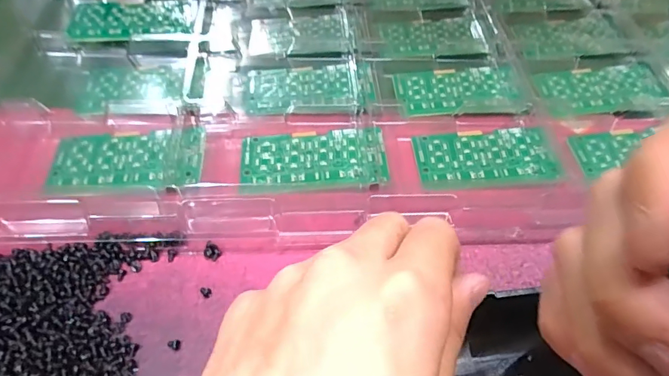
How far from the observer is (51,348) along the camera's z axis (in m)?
0.215

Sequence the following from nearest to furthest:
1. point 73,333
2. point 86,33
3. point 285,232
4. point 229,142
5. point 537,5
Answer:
point 73,333 → point 285,232 → point 229,142 → point 86,33 → point 537,5

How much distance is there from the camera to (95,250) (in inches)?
9.82

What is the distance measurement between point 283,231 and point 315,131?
0.263 feet

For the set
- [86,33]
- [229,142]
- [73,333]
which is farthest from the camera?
[86,33]

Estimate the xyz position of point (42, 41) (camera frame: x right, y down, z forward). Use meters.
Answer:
(-0.212, -0.107, 0.331)

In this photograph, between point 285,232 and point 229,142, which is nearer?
point 285,232

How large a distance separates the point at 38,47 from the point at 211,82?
0.126 metres

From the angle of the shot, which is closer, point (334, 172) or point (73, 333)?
point (73, 333)

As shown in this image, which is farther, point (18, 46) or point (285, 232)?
point (18, 46)

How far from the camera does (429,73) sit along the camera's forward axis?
0.362m

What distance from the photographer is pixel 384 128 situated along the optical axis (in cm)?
31.2

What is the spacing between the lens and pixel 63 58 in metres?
0.330

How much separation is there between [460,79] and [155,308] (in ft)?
0.882

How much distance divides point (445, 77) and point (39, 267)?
0.298m

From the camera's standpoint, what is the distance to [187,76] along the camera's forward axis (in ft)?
1.088

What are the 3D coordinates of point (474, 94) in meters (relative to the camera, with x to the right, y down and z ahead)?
(0.106, -0.071, 0.345)

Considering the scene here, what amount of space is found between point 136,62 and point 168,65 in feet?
0.079

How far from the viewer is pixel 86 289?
242mm

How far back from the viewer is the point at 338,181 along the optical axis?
0.938 ft

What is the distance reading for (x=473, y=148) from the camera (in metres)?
0.311

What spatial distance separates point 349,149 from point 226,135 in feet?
0.276

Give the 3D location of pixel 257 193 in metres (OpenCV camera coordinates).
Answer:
(-0.048, 0.003, 0.281)
